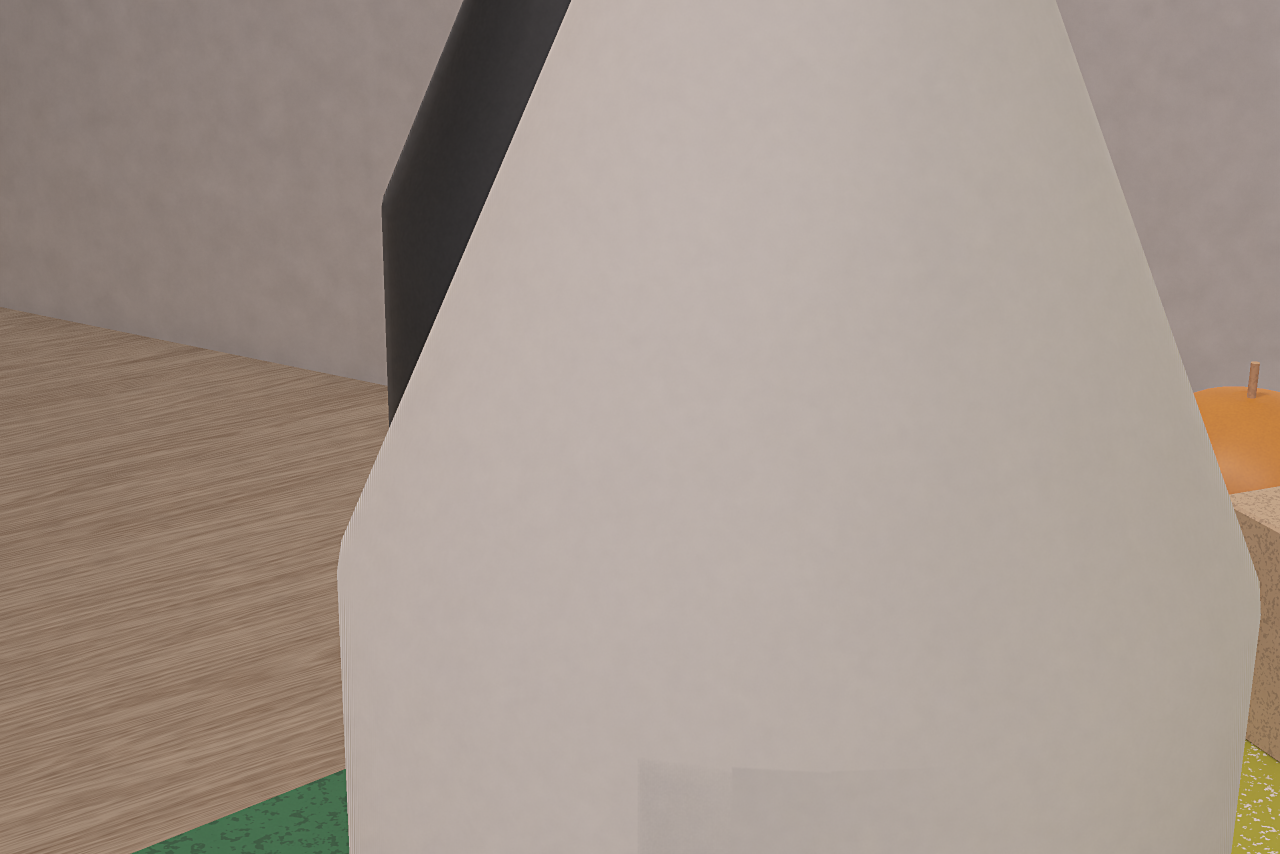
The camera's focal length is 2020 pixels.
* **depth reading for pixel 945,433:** 137 millimeters
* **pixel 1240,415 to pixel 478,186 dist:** 354 millimeters
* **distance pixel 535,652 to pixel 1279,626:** 404 millimeters
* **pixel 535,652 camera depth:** 140 millimeters
